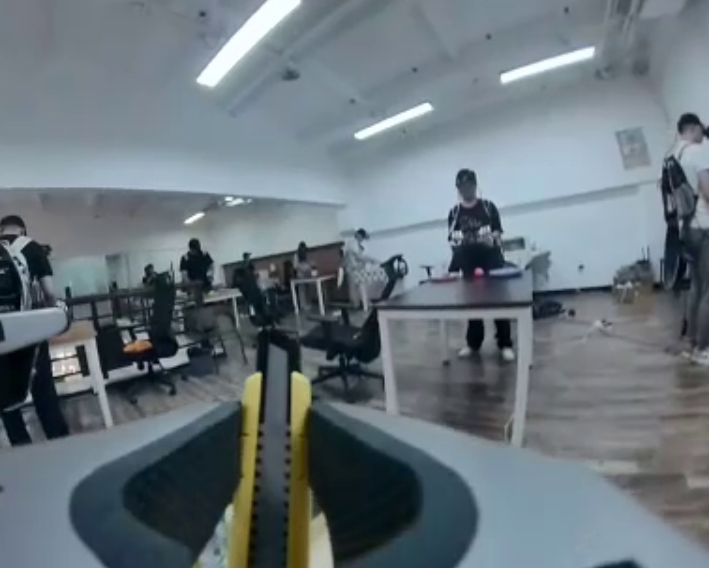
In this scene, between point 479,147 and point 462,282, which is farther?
point 479,147

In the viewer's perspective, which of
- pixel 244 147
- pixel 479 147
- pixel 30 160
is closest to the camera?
pixel 30 160

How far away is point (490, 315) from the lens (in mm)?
1324

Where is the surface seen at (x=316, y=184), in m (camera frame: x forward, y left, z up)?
(4.924, 0.646, 1.804)

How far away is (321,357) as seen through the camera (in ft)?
9.964

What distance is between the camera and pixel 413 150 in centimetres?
482.6

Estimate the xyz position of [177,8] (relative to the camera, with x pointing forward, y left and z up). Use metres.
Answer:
(1.595, 1.469, 2.629)

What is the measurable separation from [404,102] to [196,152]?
10.215 ft

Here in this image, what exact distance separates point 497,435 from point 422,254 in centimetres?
397.2

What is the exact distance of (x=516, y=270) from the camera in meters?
2.015

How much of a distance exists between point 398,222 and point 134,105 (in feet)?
15.071

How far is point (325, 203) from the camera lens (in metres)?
5.099

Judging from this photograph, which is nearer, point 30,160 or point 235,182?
point 30,160

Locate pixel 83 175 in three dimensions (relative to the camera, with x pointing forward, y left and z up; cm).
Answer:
(190.5, 271.5, 112.8)

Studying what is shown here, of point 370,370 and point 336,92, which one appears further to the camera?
point 336,92

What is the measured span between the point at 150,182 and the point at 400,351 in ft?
11.100

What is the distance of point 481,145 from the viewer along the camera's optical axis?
426.5 cm

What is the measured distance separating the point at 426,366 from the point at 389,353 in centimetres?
110.5

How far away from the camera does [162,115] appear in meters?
2.614

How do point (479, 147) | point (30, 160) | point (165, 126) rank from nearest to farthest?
point (30, 160) < point (165, 126) < point (479, 147)

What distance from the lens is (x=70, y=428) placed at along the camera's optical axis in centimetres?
132.4

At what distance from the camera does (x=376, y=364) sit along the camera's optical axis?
270.0 cm

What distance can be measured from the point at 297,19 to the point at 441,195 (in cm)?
346.6
